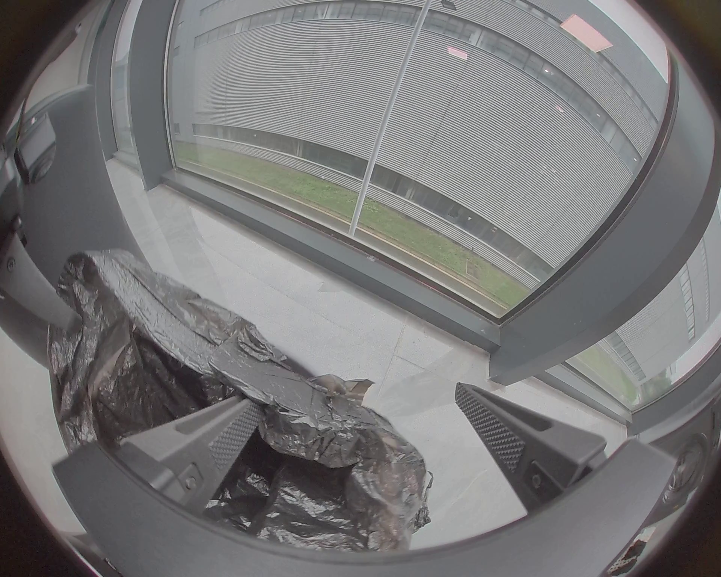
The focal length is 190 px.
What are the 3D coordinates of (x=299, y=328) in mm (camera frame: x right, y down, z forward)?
(-125, 80, 387)

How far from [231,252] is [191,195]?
15.06 inches

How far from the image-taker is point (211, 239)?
46.3cm

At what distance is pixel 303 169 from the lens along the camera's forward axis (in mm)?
436

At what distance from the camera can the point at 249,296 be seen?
1.304 feet

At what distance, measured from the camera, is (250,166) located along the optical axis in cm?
48.1

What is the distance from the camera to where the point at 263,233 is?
1.680 feet

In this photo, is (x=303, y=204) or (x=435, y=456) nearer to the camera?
(x=435, y=456)

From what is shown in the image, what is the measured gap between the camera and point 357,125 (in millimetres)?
326

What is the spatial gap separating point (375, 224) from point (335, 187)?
13.3 cm

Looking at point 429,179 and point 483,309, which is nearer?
point 429,179

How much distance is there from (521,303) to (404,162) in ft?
1.456

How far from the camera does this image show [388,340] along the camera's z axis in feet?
1.388

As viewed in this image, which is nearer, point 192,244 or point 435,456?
point 435,456

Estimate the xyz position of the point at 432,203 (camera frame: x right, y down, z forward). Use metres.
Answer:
(0.153, -0.180, 0.377)

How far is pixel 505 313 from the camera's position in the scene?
0.461m

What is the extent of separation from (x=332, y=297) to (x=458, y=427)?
0.403m

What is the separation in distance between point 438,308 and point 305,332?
311mm

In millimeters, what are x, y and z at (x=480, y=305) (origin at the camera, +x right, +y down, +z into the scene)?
(329, 45, 483)

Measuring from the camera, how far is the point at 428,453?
289 mm

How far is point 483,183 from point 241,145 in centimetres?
64.4
